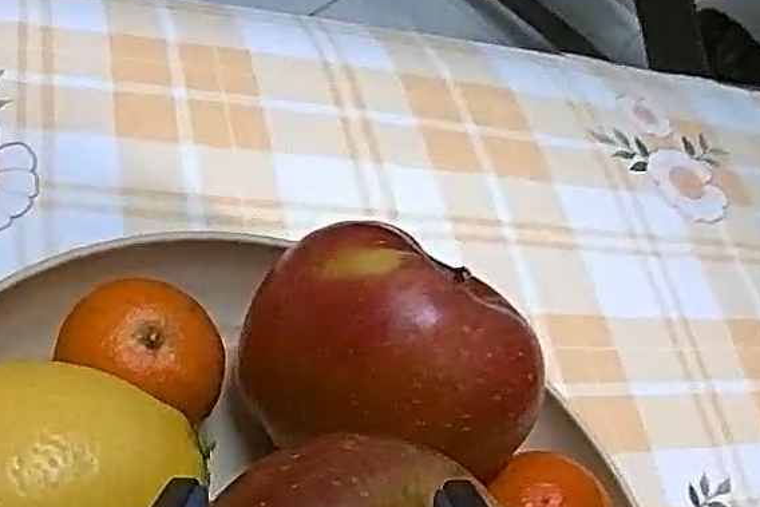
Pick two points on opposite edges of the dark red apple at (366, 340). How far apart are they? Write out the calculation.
Real size ≈ 6.7 cm
Endpoints: (245, 318), (542, 373)
Size in the image = √((542 − 245)² + (373 − 318)²) = 302 px
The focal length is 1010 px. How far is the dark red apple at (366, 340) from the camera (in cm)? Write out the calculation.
Depth = focal length × real size ÷ size in the image = 1010 × 6.7 ÷ 302 = 22.4 cm
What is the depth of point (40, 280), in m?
0.221
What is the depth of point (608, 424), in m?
0.292
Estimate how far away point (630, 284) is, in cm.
33.3
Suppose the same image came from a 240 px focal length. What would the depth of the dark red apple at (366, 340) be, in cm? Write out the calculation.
Depth = focal length × real size ÷ size in the image = 240 × 6.7 ÷ 302 = 5.3 cm
